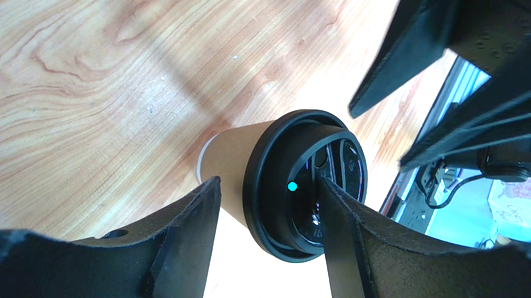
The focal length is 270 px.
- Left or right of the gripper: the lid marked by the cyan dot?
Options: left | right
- right
